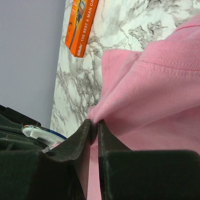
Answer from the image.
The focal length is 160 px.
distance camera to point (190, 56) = 11 centimeters
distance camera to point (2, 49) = 57 centimeters
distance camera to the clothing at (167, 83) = 12 centimeters
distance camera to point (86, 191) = 10 centimeters
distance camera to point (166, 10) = 20 centimeters
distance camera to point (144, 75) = 12 centimeters
